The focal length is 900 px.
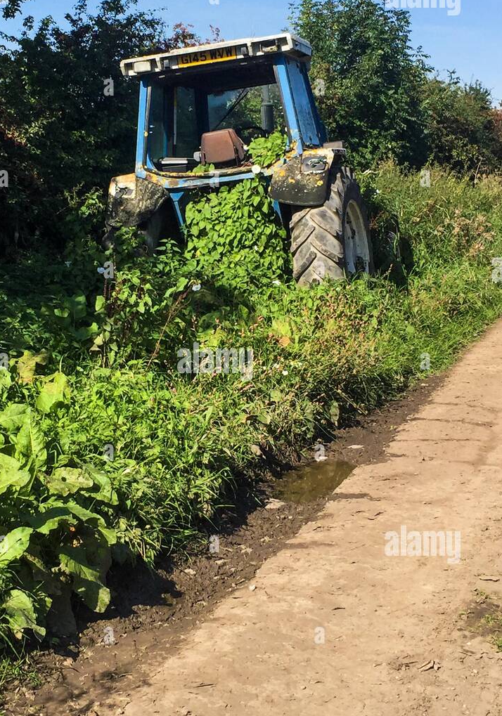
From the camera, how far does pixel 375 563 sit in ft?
14.3

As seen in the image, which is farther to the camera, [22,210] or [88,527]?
[22,210]

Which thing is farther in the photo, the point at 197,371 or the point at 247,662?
the point at 197,371

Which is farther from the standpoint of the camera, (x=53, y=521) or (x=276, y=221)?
(x=276, y=221)

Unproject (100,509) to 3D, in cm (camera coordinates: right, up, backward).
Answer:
(-71, -72, -424)

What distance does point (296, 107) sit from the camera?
8.12m

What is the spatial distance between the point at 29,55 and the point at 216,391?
22.3ft

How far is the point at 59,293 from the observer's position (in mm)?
6922

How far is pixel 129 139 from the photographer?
36.1 feet

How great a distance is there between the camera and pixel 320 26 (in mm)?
15311

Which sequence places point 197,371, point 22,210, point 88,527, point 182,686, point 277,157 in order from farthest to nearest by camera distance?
point 22,210 → point 277,157 → point 197,371 → point 88,527 → point 182,686

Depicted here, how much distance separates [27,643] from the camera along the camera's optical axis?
3.66m

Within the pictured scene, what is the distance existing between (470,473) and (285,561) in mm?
1568

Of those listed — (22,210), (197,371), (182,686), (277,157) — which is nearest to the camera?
(182,686)

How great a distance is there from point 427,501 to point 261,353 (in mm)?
1921

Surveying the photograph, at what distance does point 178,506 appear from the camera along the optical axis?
466 cm

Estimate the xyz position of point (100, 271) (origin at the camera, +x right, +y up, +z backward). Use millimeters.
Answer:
(-1141, 653, -6821)

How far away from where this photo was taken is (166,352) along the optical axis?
6312mm

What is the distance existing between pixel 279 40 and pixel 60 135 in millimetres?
3526

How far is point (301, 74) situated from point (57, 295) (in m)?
3.34

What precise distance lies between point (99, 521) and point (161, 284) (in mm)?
3052

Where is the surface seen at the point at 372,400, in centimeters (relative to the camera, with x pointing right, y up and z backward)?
(93, -33, -699)

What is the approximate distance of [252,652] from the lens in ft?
11.9
